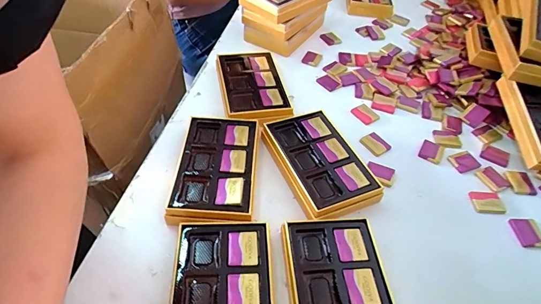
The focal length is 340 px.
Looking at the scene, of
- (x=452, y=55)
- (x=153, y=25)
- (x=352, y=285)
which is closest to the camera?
(x=352, y=285)

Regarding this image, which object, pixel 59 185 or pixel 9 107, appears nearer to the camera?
pixel 9 107

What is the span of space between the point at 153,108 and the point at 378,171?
486 millimetres

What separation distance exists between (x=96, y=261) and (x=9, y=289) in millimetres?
123

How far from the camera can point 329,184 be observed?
1.480ft

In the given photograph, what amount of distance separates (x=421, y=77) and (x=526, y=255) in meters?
0.354

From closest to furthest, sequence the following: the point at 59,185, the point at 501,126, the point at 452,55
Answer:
1. the point at 59,185
2. the point at 501,126
3. the point at 452,55

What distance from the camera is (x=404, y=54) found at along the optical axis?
2.318 feet

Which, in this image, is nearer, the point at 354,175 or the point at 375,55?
the point at 354,175

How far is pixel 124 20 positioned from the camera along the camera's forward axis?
0.597 meters

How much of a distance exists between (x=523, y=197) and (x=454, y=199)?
0.342 feet

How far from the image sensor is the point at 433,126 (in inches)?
22.98

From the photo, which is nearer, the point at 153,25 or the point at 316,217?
the point at 316,217

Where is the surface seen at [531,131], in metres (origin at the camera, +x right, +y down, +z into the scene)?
(0.407, -0.031, 0.537)

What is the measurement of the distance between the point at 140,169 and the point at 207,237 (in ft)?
0.522

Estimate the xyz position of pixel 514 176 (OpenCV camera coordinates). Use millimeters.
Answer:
(367, 37, 517)

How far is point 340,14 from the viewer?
90.8cm

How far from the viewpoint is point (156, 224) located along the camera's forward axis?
1.388ft

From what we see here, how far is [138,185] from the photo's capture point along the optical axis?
0.458 m

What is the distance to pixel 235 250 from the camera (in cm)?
37.4

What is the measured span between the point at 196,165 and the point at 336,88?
1.029ft

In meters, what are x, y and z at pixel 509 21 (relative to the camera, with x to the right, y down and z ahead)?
(0.453, -0.248, 0.653)

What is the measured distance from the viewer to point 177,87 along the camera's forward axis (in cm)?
89.1
